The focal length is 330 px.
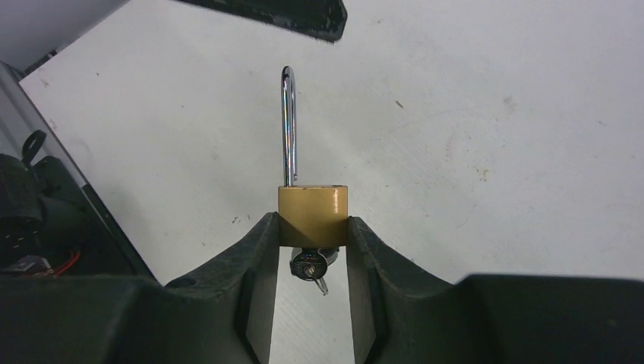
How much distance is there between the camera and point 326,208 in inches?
5.39

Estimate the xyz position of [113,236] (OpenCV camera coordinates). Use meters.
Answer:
(-0.240, 0.065, 0.381)

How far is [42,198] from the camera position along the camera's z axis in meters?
0.331

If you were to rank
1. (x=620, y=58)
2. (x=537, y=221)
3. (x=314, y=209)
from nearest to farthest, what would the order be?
1. (x=314, y=209)
2. (x=537, y=221)
3. (x=620, y=58)

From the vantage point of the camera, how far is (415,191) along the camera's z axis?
371mm

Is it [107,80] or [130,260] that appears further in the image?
[107,80]

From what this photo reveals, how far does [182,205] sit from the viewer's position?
38.8 centimetres

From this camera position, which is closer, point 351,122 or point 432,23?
point 351,122

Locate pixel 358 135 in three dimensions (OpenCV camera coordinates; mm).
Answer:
(47, -55, 395)

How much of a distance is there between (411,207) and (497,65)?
0.700 feet

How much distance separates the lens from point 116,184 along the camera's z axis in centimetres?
40.2

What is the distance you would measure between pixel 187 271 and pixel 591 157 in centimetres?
47.1

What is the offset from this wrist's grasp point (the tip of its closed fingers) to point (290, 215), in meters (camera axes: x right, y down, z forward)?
(-0.009, -0.004, -0.013)

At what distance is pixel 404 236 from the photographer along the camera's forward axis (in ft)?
1.177

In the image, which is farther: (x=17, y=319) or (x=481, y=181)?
(x=481, y=181)

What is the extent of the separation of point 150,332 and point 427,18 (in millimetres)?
484

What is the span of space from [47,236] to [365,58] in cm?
40.6

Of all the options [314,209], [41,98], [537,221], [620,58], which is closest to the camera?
[314,209]

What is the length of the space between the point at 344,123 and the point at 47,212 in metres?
0.326

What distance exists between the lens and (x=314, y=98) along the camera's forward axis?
0.412 m

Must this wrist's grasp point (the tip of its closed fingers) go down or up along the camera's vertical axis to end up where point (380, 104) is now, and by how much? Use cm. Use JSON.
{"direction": "up", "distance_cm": 11.3}

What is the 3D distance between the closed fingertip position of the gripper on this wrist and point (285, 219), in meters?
0.016

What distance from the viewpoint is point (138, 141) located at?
415 millimetres

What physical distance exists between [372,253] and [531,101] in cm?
39.5

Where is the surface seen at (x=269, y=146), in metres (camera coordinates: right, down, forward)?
(-0.060, -0.042, 0.399)

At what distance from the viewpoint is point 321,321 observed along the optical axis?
0.342 meters

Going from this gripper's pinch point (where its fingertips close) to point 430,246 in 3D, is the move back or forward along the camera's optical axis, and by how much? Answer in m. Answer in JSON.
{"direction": "forward", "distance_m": 0.205}
